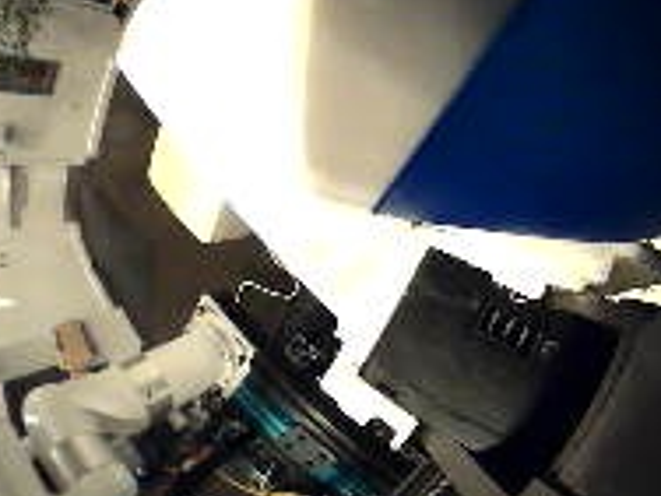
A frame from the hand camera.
In this picture, how far from the camera is point <96, 191>?
A. 596.8 centimetres
B. 236.1 centimetres
C. 375.4 centimetres
B
I'd like to know which is nearer the camera: point <321, 399> or point <114, 251>.
A. point <321, 399>
B. point <114, 251>
A
Camera distance of point <279, 469>?
A. 48.1 centimetres
B. 96.0 centimetres
A
So how far away from us is point <124, 124> in this picture?
A. 199.9 centimetres
B. 351.1 centimetres
A
Camera distance of point <149, 367>?
A. 119.6 centimetres
B. 61.7 centimetres
C. 31.8 centimetres
C
What's the camera's distance to point <170, 128>?
A. 10.1 centimetres
B. 31.3 centimetres
C. 54.9 centimetres
D. 17.8 centimetres
C
